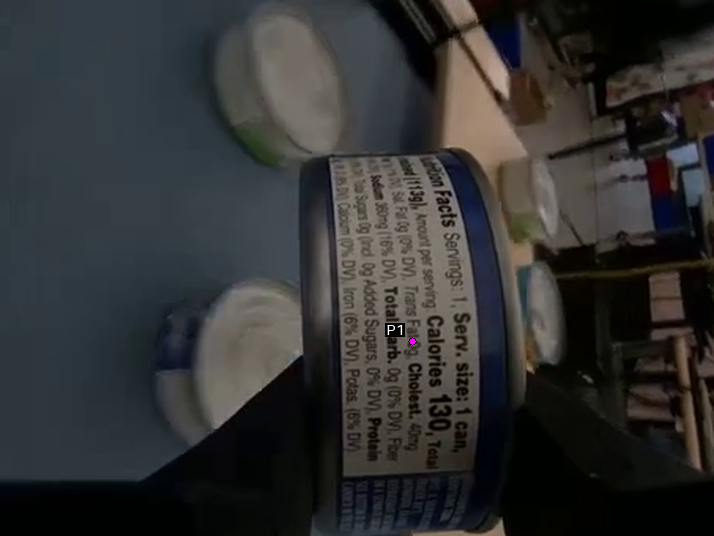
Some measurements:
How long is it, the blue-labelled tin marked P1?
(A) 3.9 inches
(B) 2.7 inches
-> B
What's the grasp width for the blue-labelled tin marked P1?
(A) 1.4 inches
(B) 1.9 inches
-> A
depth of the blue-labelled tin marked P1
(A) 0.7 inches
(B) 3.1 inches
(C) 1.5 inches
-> B
